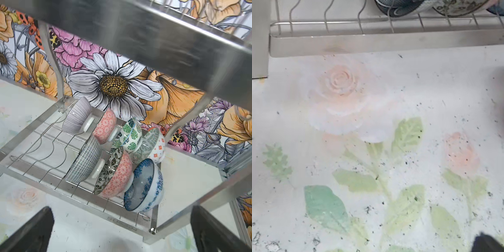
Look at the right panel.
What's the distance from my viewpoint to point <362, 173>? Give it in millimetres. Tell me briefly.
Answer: Measured from the camera, point <362, 173> is 305mm away.
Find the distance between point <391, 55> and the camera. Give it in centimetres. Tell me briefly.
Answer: The distance between the lens and point <391, 55> is 36.8cm.
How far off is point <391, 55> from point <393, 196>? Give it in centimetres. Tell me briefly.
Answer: Going straight from point <393, 196> to point <391, 55> covers 15.8cm.
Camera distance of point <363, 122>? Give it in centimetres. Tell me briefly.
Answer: Along the camera's viewing axis, point <363, 122> is 32.4cm out.
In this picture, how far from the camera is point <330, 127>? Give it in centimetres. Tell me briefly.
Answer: Point <330, 127> has a depth from the camera of 30.8cm.
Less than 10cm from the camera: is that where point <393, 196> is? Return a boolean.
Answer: False
